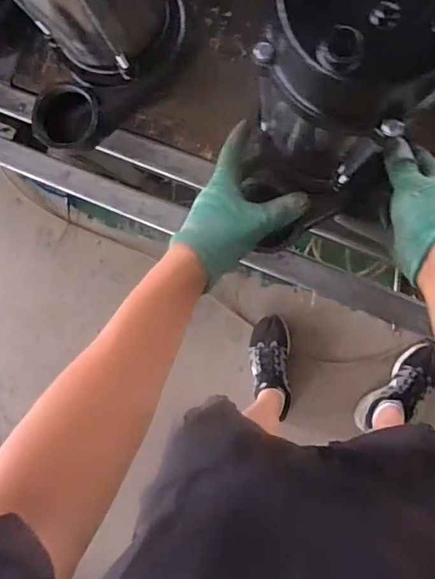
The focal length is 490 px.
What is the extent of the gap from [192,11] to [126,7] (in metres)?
0.17

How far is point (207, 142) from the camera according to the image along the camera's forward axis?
0.60 m

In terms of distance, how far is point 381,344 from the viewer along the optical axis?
1.41 metres

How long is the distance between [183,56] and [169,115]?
82 millimetres

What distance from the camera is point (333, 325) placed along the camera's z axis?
1.43 m

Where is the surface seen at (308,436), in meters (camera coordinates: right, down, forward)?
(0.238, 0.369, 1.316)

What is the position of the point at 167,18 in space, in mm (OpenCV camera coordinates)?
(-54, -298, 501)

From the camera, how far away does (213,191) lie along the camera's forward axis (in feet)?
1.52

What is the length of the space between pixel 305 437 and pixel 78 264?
32.23 inches

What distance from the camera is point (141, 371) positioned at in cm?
42.7

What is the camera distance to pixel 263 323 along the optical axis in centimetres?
138.2

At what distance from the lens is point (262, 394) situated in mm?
1257

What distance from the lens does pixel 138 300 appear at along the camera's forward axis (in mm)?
420

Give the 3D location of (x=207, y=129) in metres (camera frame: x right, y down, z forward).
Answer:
(-0.013, -0.209, 0.600)

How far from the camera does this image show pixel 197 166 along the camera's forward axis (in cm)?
60.8
